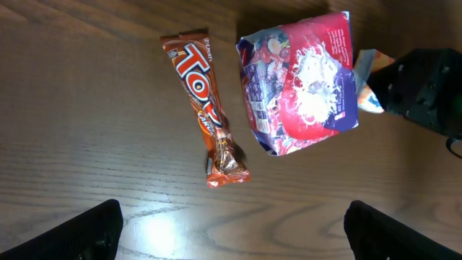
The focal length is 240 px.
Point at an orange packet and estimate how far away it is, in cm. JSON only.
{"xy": [186, 48], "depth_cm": 23.4}
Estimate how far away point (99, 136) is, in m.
0.245
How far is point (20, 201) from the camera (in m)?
0.234
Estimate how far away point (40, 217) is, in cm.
24.2
